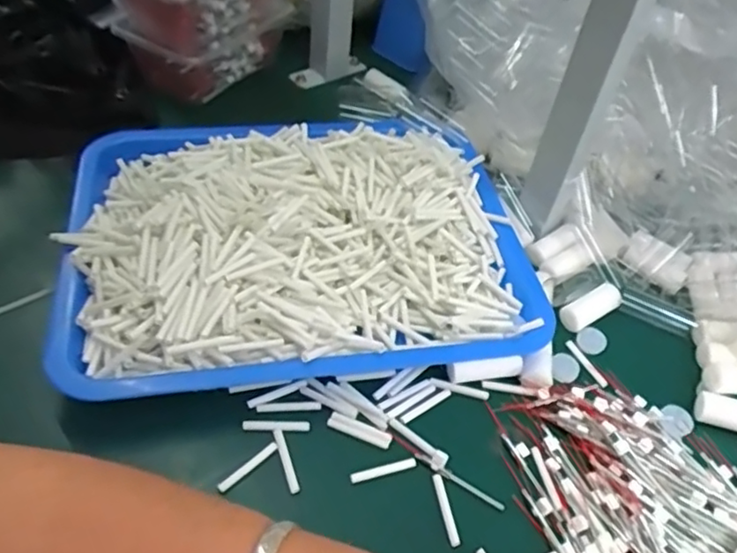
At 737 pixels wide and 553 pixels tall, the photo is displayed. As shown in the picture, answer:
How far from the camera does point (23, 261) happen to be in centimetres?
43.7

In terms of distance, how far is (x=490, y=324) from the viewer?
1.416 ft

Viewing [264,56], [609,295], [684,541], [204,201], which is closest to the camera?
[684,541]

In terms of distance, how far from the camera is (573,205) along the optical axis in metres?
0.523

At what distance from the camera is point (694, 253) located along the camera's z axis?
51.1 cm

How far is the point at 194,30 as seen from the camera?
0.546m

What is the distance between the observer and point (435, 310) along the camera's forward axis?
444mm

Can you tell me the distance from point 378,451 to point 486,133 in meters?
0.347

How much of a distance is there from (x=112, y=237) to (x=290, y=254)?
117 millimetres

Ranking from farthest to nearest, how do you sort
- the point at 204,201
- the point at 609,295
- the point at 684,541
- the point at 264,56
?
the point at 264,56, the point at 609,295, the point at 204,201, the point at 684,541

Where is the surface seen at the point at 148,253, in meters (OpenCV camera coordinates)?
(-0.140, -0.015, 0.401)

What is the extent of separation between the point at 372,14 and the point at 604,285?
0.392 metres

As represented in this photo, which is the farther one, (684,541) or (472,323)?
(472,323)

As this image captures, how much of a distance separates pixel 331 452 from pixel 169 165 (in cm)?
24.8

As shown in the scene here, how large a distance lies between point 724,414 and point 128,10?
1.875ft

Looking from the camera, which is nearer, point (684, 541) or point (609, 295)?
point (684, 541)

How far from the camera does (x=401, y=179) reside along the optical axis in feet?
1.600

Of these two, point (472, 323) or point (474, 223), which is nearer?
point (472, 323)

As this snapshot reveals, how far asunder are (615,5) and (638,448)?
0.277 meters

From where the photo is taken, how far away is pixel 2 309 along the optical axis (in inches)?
16.45

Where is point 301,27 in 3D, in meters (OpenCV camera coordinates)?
(-0.071, -0.262, 0.647)

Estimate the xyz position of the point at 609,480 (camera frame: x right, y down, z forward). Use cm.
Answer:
(14.8, 12.4, 38.3)

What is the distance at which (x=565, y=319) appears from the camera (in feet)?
1.515
